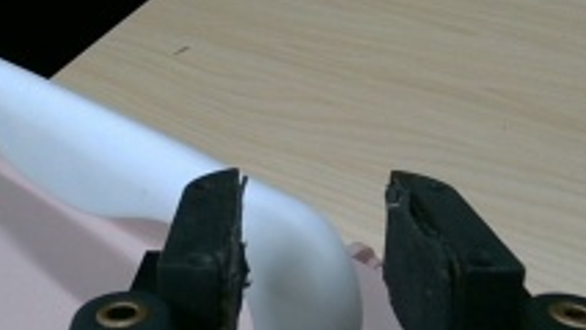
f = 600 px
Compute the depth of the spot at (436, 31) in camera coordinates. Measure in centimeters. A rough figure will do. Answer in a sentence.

The distance between the lens and the spot at (436, 31) is 49 cm.

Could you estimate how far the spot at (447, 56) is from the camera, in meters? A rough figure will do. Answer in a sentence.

The z-distance from the camera to the spot at (447, 56) is 0.46 m.

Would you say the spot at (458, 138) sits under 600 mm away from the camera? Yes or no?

Yes.

